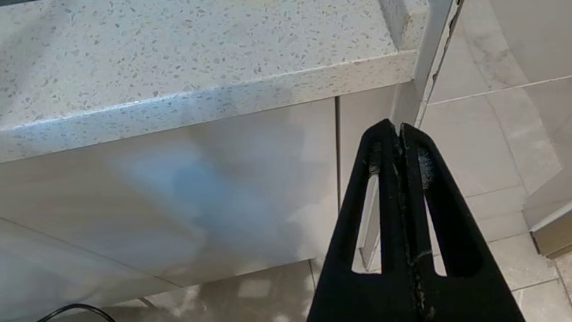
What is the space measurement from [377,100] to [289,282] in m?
0.72

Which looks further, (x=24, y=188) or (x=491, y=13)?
(x=24, y=188)

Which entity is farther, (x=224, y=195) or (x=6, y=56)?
(x=224, y=195)

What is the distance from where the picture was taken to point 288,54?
0.32 meters

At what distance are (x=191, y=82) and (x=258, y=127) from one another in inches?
3.97

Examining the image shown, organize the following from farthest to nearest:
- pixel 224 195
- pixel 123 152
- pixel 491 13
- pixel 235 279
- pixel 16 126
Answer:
pixel 235 279 → pixel 224 195 → pixel 123 152 → pixel 16 126 → pixel 491 13

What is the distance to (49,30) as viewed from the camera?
0.34 m

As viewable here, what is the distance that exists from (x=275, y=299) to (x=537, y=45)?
0.86 metres

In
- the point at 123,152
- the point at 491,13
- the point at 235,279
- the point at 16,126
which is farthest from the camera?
the point at 235,279

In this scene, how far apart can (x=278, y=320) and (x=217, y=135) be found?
71.8 cm

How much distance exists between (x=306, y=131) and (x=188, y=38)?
0.15 metres

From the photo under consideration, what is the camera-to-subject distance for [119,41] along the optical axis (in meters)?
0.33

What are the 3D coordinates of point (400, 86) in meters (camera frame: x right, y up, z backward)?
(0.095, 0.062, -0.368)

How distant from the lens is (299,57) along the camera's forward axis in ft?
1.03

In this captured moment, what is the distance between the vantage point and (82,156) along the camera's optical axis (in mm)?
405

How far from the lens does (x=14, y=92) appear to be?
1.070ft

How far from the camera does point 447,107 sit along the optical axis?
34.8cm

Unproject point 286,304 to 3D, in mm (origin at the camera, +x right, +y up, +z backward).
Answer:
(4, -318, -1025)

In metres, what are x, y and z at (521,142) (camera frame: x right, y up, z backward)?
(0.248, 0.020, -0.450)

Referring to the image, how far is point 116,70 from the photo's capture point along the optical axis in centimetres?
32.5

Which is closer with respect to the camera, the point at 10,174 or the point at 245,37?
the point at 245,37

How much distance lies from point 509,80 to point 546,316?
0.85 meters

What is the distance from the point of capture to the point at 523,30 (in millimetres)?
268
